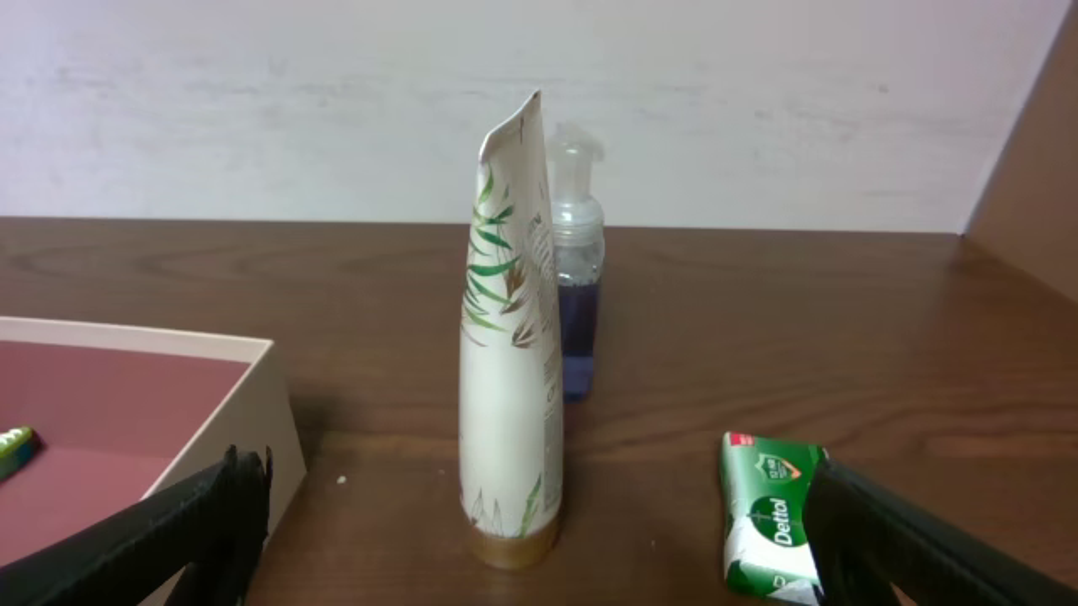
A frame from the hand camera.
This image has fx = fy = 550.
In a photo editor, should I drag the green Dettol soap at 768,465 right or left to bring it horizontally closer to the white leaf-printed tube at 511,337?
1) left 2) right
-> 1
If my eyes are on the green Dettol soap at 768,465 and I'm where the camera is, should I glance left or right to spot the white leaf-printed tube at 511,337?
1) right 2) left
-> 2
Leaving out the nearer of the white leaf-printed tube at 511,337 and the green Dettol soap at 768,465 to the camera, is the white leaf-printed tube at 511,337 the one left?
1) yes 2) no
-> 2
